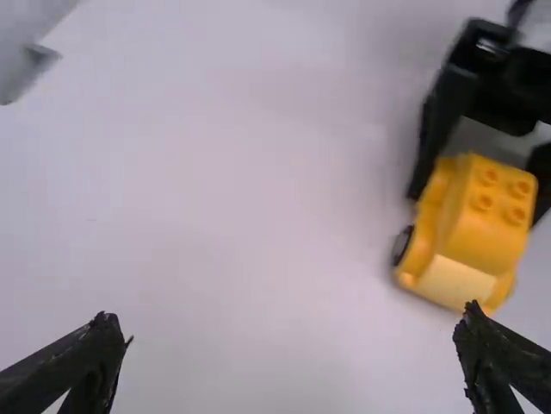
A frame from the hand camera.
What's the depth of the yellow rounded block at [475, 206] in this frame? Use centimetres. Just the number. 17.6
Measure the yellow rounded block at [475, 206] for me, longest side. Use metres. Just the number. 0.088
